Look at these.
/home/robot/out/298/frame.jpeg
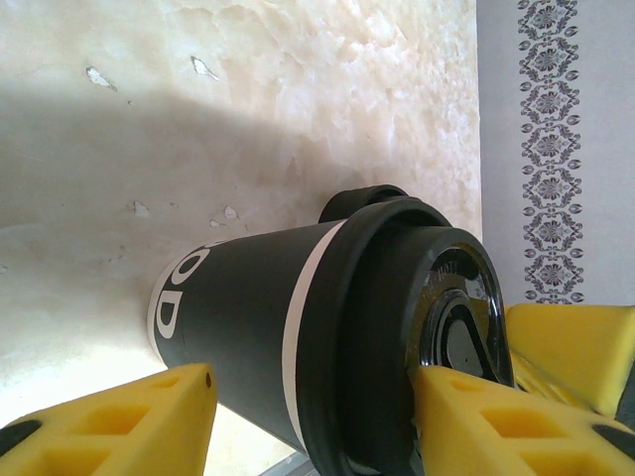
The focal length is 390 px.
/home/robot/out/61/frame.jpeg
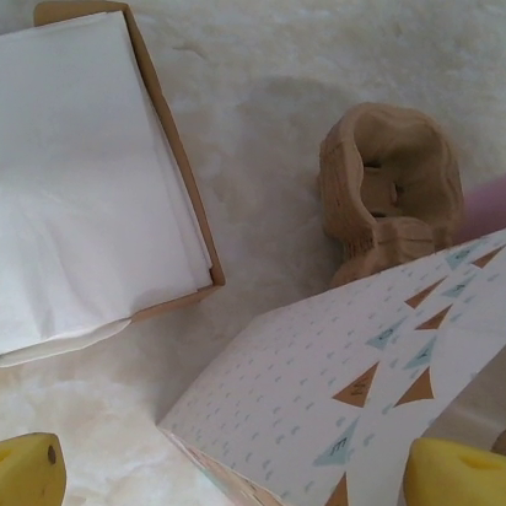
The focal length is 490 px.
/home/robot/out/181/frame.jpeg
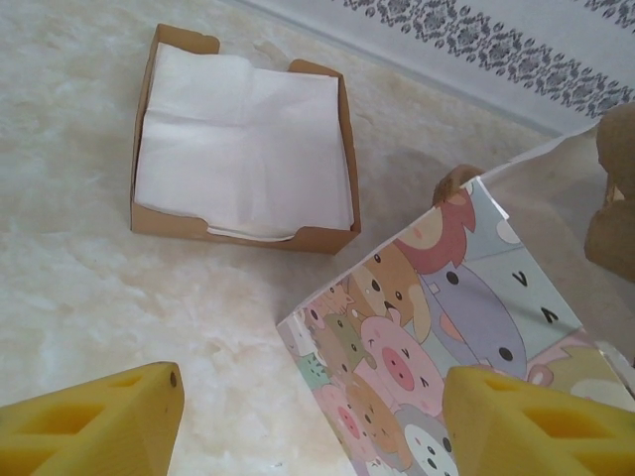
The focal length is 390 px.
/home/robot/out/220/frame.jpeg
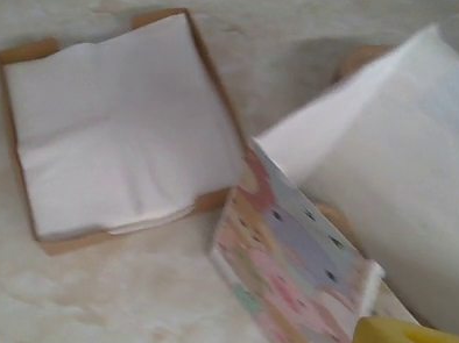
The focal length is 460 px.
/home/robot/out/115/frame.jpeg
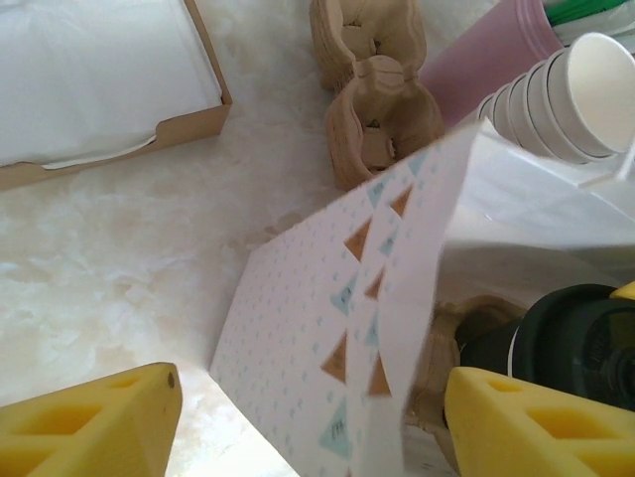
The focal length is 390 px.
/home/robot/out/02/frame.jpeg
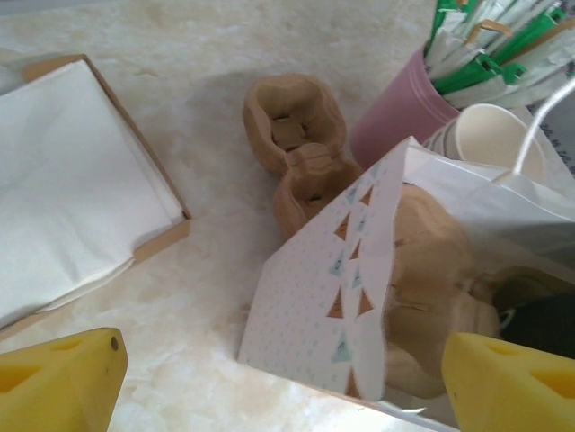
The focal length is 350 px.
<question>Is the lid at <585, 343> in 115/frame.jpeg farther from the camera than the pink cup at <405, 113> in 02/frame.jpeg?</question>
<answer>no</answer>
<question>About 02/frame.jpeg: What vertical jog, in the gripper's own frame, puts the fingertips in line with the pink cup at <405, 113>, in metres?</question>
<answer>up 0.007 m</answer>
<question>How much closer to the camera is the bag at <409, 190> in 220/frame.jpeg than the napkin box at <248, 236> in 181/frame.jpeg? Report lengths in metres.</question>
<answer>0.052 m</answer>
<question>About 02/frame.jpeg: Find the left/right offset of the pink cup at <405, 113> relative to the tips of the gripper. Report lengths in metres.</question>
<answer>right 0.131 m</answer>
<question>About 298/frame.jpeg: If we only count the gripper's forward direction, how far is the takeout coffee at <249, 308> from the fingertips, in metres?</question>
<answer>0.021 m</answer>
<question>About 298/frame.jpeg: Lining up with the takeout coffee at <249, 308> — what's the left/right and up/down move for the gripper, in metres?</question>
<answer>left 0.018 m, then up 0.007 m</answer>
